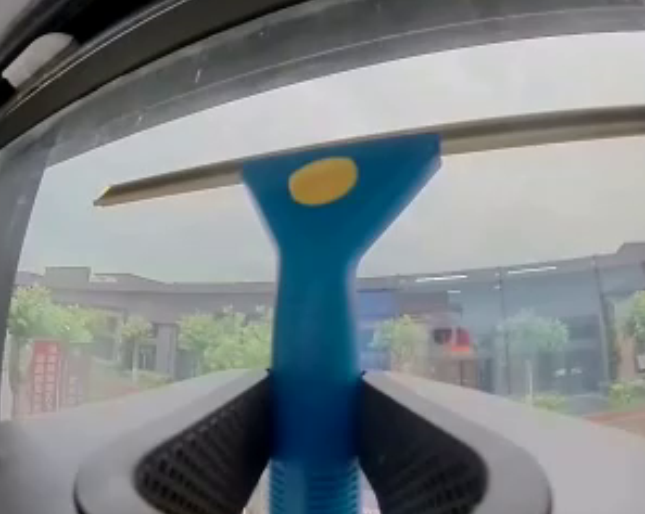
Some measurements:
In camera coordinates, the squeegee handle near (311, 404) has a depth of 10.0 centimeters.
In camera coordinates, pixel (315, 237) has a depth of 10.9 centimeters.
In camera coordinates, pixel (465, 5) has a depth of 15.1 centimeters.
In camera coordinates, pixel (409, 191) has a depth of 11.2 centimeters.
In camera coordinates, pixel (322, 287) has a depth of 10.5 centimeters.
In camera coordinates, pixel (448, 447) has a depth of 6.9 centimeters.
